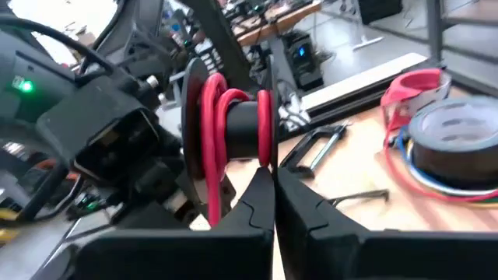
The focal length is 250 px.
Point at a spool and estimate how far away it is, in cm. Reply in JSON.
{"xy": [454, 127], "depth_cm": 33.6}
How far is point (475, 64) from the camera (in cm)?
176.0
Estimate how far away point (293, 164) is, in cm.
48.9
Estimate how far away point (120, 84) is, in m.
0.146
